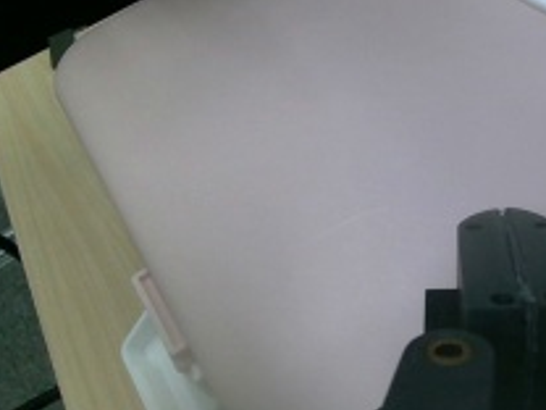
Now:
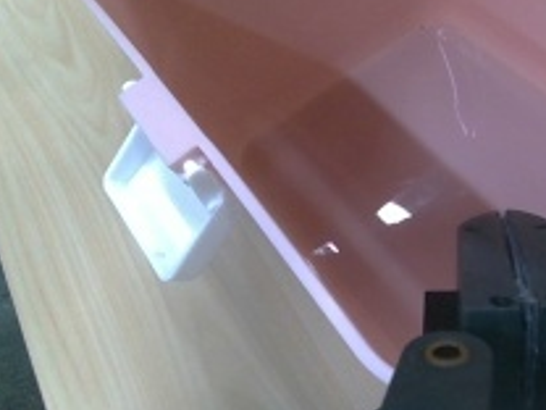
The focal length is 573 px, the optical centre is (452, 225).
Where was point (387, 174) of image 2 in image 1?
hidden
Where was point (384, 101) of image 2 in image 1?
hidden
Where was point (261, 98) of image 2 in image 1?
hidden
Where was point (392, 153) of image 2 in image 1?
hidden
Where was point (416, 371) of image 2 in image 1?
on the gripper
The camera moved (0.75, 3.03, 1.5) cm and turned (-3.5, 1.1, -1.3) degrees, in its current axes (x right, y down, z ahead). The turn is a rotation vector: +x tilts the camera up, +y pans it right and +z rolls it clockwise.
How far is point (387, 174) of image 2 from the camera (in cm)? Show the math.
In image 1: hidden, so can't triangulate
Estimated depth ~ 27.5 cm
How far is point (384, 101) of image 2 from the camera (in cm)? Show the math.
In image 1: hidden, so can't triangulate
Estimated depth ~ 29.7 cm
